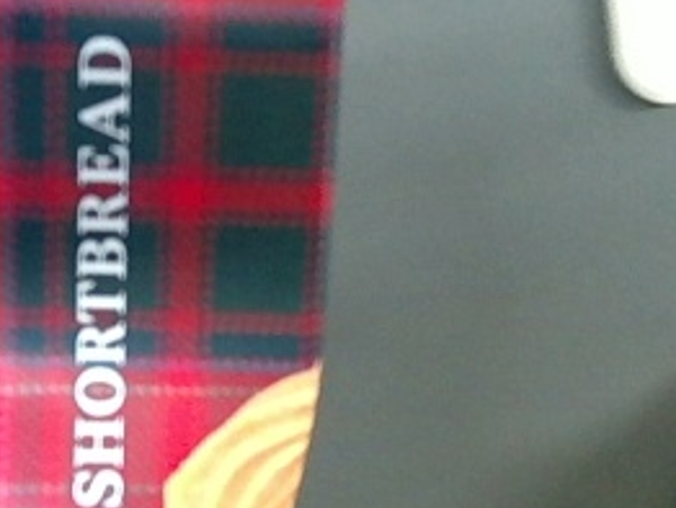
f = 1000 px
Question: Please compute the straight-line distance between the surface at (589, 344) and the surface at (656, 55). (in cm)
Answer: The distance from the surface at (589, 344) to the surface at (656, 55) is 16 cm.

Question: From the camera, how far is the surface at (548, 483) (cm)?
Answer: The surface at (548, 483) has a depth from the camera of 59 cm.

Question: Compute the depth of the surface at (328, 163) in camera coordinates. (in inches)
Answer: The surface at (328, 163) is at a depth of 3 in.

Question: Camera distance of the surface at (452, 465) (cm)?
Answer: Measured from the camera, the surface at (452, 465) is 57 cm away.

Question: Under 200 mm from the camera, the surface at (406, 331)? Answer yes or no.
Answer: No.

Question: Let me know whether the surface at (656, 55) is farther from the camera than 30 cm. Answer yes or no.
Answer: Yes.

